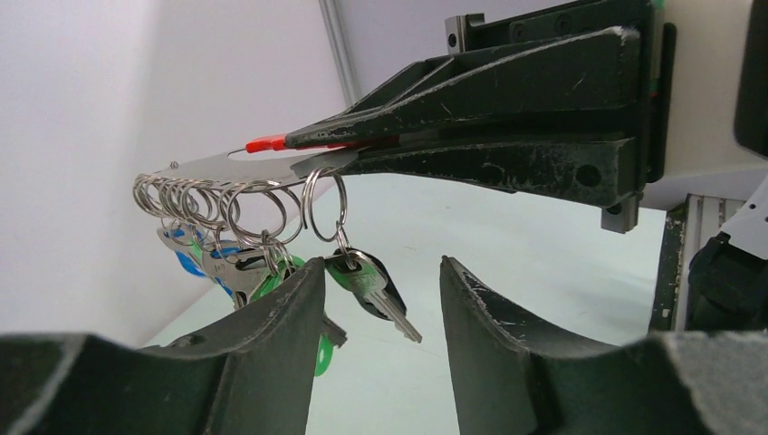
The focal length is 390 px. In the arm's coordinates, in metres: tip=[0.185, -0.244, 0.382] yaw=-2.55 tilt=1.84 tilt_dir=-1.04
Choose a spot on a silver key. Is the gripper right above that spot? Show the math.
Silver key: at (363, 280)
Spot straight below the gripper: (383, 270)
Offset right in the image: about -0.007 m
Offset up in the image: about -0.004 m
Image right, in the arm's axes = (cos(yaw), sin(yaw)) = (cos(-2.55), sin(-2.55)) = (-0.830, -0.558)
Image up, in the arm's axes = (-sin(yaw), cos(yaw)) = (0.558, -0.830)
Move = offset right * image right + offset up * image up = -0.007 * (-0.830, -0.558) + (-0.004) * (0.558, -0.830) = (0.004, 0.007) m
New position = tip + move = (0.185, -0.244) + (0.004, 0.007) = (0.189, -0.237) m
Length of the move = sqrt(0.004^2 + 0.007^2) = 0.008 m
Lined up (within 0.02 m)? 0.008 < 0.02, so yes
